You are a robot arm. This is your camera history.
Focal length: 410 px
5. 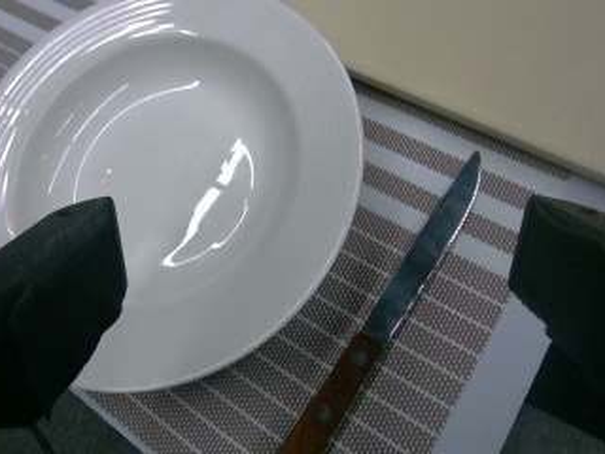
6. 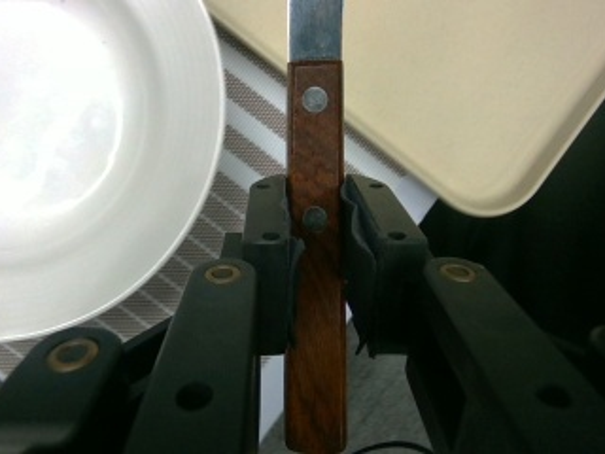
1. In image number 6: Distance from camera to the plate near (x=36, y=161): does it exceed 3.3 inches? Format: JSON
{"result": true}
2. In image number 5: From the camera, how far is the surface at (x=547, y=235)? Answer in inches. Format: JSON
{"result_in": 3.3}
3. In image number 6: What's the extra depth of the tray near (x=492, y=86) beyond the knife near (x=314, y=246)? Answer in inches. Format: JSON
{"result_in": 5.2}
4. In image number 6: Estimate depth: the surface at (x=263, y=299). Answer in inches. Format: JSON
{"result_in": 3.1}
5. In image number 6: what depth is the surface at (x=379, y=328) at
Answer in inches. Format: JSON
{"result_in": 3.2}
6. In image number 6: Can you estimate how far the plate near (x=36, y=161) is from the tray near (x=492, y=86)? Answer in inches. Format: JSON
{"result_in": 9.7}
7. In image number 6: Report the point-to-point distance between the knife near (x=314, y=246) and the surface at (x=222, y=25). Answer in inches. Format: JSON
{"result_in": 6.3}
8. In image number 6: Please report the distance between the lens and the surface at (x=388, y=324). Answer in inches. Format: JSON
{"result_in": 3.2}
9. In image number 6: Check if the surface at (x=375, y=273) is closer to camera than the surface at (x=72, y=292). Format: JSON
{"result": true}
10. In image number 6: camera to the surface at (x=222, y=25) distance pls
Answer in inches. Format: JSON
{"result_in": 8.1}
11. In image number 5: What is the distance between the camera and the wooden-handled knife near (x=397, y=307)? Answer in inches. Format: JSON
{"result_in": 7.4}
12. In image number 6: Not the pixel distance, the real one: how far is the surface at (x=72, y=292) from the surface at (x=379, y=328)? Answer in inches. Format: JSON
{"result_in": 6.3}
